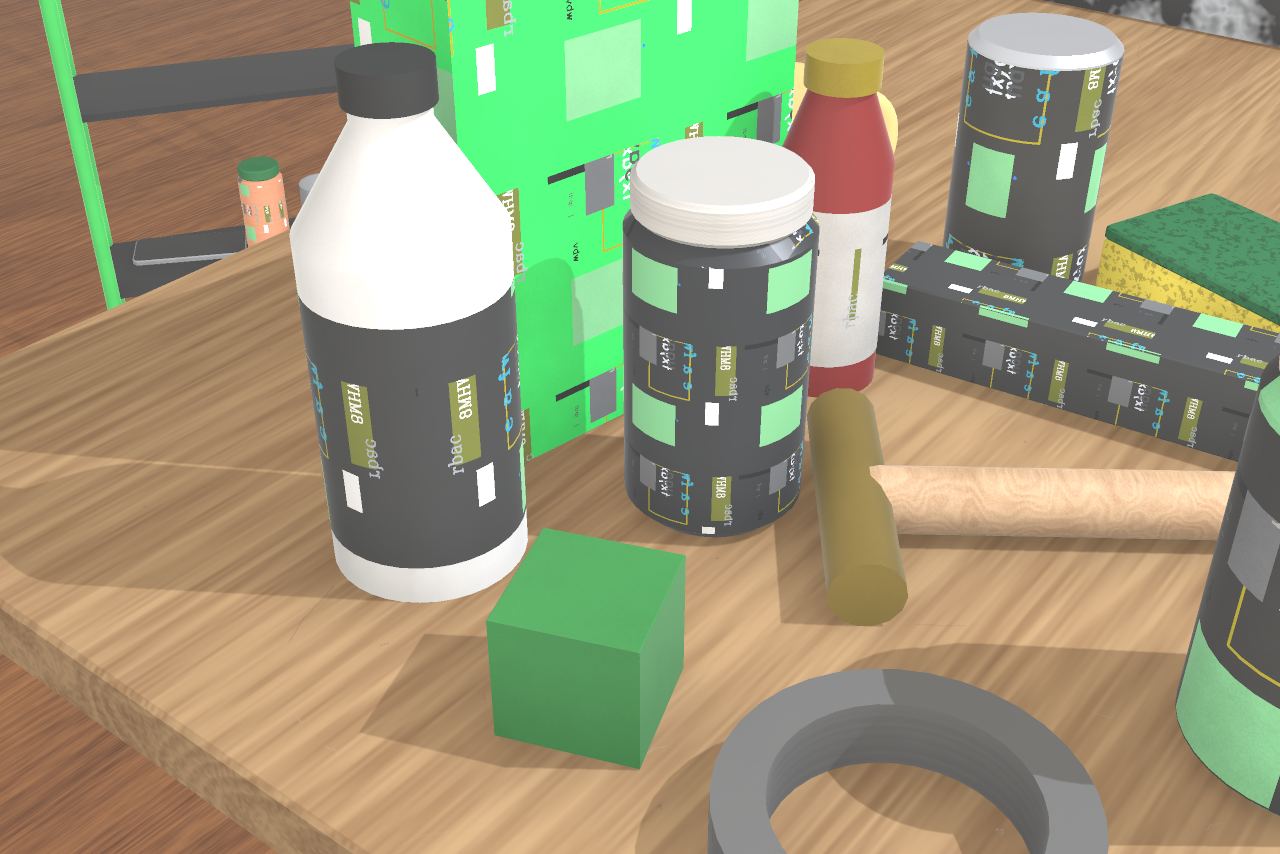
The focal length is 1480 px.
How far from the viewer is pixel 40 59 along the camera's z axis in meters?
3.62

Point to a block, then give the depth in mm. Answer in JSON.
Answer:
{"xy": [587, 646], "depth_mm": 423}

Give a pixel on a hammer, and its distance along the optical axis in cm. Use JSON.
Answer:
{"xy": [972, 505], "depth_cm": 52.3}

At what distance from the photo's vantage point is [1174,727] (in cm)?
45.8

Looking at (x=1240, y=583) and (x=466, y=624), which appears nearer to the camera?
(x=1240, y=583)

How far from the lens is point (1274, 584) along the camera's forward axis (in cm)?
39.3

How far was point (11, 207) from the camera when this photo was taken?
2.90m

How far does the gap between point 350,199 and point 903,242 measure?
374 millimetres

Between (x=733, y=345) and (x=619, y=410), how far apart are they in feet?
0.41

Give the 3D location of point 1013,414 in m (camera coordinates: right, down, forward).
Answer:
(0.154, -0.005, 0.609)

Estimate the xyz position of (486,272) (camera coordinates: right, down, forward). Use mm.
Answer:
(-47, -48, 456)

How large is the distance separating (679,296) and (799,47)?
560 mm

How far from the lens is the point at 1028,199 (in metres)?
0.65

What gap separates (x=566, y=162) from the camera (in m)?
0.53

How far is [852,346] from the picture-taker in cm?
60.8

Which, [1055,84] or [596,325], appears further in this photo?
[1055,84]

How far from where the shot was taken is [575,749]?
44.7 cm

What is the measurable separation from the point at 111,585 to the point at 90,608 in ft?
0.04

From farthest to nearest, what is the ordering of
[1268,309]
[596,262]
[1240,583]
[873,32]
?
[873,32]
[1268,309]
[596,262]
[1240,583]
